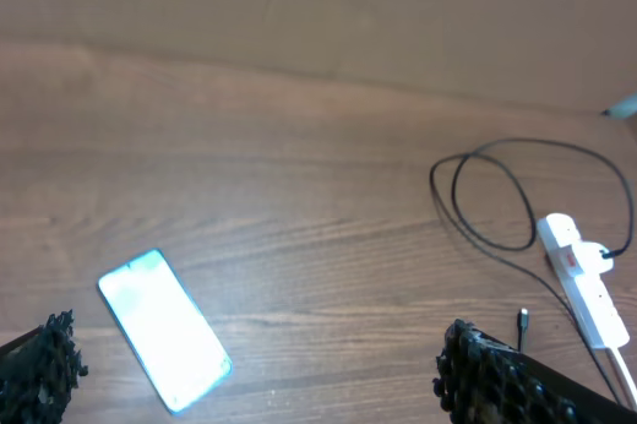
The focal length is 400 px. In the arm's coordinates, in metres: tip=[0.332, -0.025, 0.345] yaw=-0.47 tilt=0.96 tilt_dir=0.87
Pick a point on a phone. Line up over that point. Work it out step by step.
Phone: pixel (179, 349)
Spot straight below the gripper: (151, 391)
Gap right in the picture ≈ 0.023 m
Gap up in the picture ≈ 0.039 m
Picture right, in the arm's axes = (cos(yaw), sin(yaw)) = (cos(-0.47), sin(-0.47)) = (0.892, -0.453)
Picture up, in the arm's axes = (-sin(yaw), cos(yaw)) = (0.453, 0.892)
Move = gap right × picture right + gap up × picture up = 0.023 × (0.892, -0.453) + 0.039 × (0.453, 0.892) = (0.038, 0.024) m
New position = tip + move = (0.332, -0.025) + (0.038, 0.024) = (0.370, -0.001) m
Distance to move = √(0.038² + 0.024²) = 0.045 m
Lined up to begin with (within 0.02 m)? 0.045 ≥ 0.02, so no
